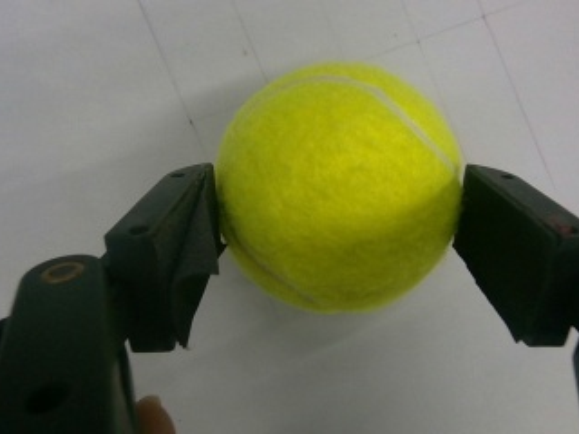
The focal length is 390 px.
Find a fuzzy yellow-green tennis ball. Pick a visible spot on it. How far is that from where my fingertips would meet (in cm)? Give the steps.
Where the fingertips would meet: pixel (337, 200), depth ≈ 10.8 cm
Fuzzy yellow-green tennis ball: pixel (341, 161), depth ≈ 7.8 cm
Ahead = object depth - fingertip depth = 7.8 - 10.8 = -3.0 cm
Right of the fingertips ≈ -0.1 cm
Down from the fingertips ≈ -0.6 cm
Total distance = sqrt(ahead^2 + right^2 + down^2) = sqrt((-3.0)^2 + (-0.1)^2 + (-0.6)^2) = 3.1 cm
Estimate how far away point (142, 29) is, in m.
0.134
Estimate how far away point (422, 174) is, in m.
0.085
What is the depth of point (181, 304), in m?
0.079
